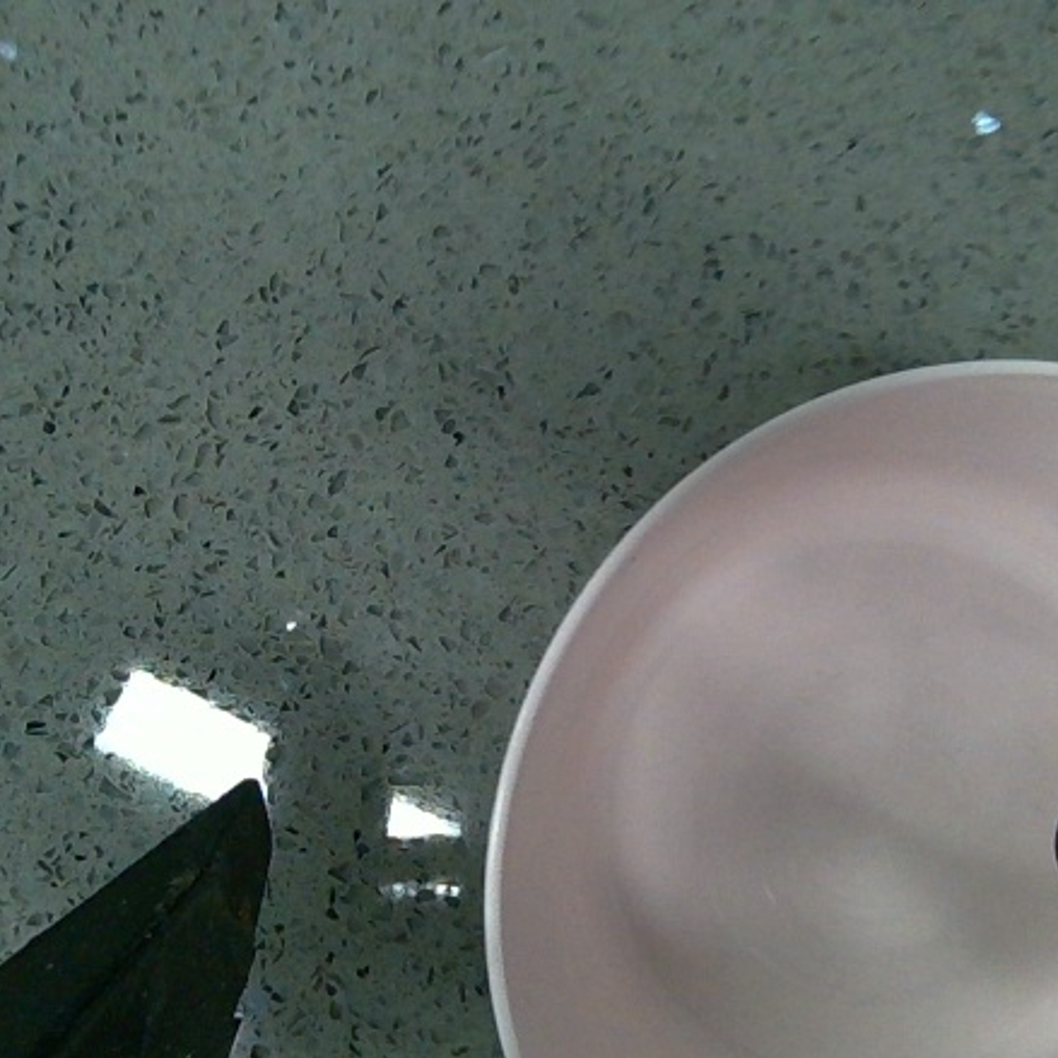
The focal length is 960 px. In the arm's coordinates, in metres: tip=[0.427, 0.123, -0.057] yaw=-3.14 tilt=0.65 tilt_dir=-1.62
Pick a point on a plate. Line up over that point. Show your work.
Plate: pixel (965, 589)
Spot straight below the gripper: (607, 778)
Offset right in the picture ≈ 0.056 m
Offset up in the picture ≈ 0.030 m
Picture right, in the arm's axes = (cos(yaw), sin(yaw)) = (cos(-3.14), sin(-3.14)) = (-1.000, -0.002)
Picture up, in the arm's axes = (-sin(yaw), cos(yaw)) = (0.002, -1.000)
Move = offset right × picture right + offset up × picture up = 0.056 × (-1.000, -0.002) + 0.030 × (0.002, -1.000) = (-0.056, -0.030) m
Target = tip + move = (0.427, 0.123) + (-0.056, -0.030) = (0.371, 0.093) m
Length of the move = √((-0.056)² + (-0.030)²) = 0.064 m
Lined up already (within 0.02 m)? 0.064 ≥ 0.02, so no
